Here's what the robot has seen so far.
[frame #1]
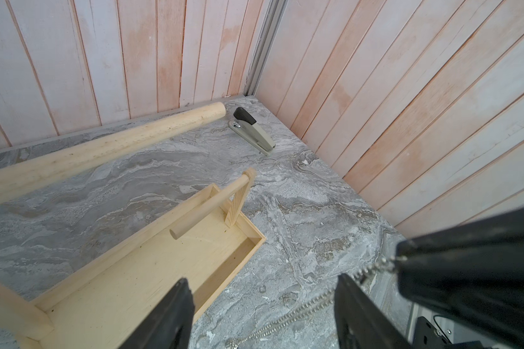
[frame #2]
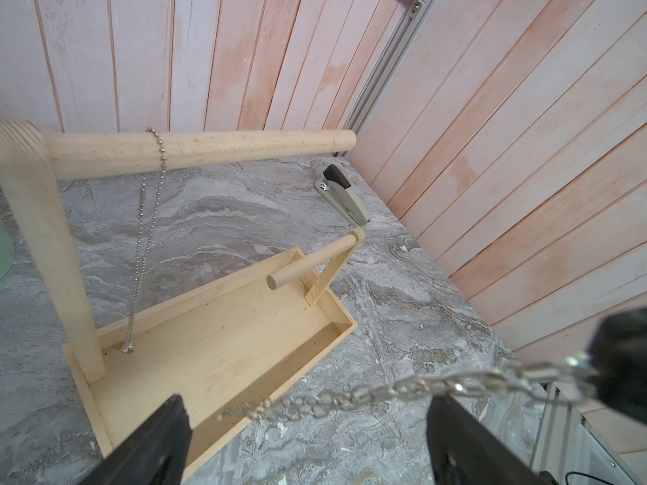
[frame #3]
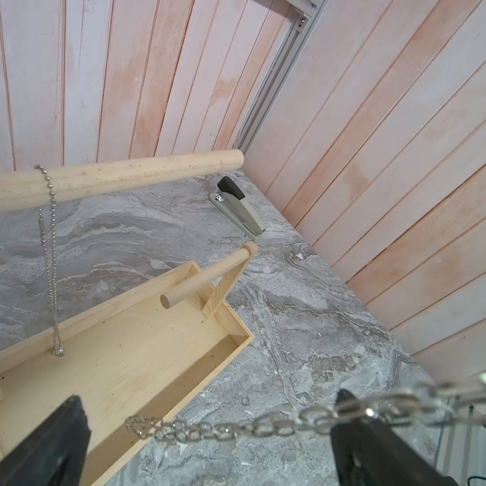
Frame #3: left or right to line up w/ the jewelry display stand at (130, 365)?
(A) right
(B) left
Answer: B
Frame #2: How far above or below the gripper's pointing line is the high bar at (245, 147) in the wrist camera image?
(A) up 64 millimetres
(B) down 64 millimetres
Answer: A
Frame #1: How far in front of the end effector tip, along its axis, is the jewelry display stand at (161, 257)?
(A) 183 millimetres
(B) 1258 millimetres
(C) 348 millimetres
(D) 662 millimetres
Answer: A
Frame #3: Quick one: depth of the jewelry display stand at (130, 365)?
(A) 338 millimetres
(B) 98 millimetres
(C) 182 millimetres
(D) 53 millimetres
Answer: A
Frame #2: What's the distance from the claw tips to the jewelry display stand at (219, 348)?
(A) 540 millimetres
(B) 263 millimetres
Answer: B
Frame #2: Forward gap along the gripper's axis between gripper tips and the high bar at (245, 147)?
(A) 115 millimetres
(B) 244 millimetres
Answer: A
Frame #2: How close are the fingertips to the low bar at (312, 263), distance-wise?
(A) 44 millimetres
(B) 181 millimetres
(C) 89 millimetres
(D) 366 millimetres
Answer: B
